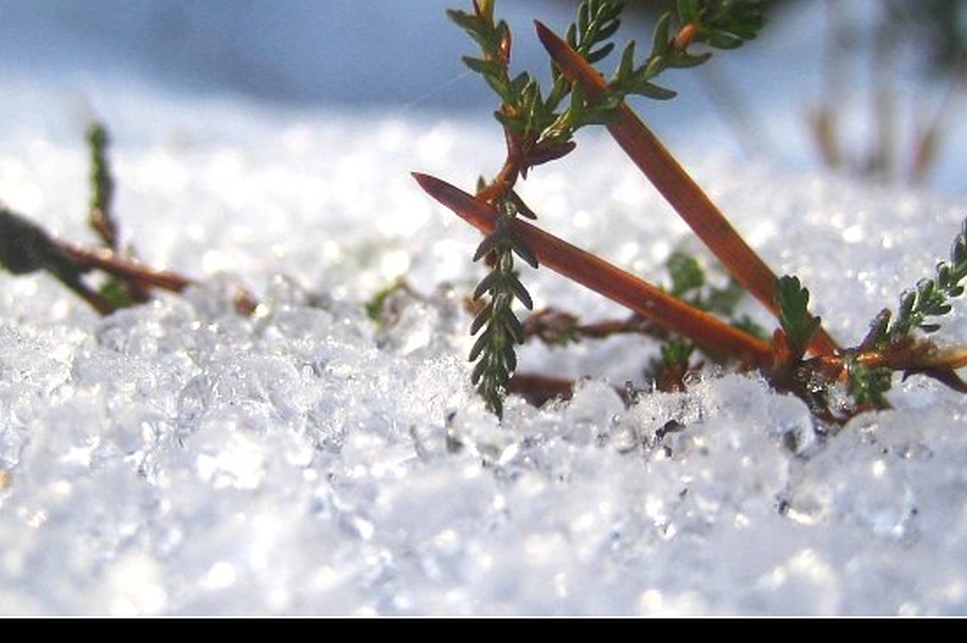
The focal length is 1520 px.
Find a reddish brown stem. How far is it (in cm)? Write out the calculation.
Pixel: (607, 280)
Opposite edges: (414, 174), (769, 361)
Size in the image = √((769 - 414)² + (361 - 174)²) = 401 px
Actual size ≈ 2.3 cm
Depth = focal length × actual size / size in the image = 1520 × 2.3 / 401 = 8.7 cm
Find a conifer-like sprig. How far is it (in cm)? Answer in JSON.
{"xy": [575, 111], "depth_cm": 8.0}
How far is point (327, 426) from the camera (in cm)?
8.6
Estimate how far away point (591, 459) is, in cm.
8.1
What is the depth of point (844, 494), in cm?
8.0
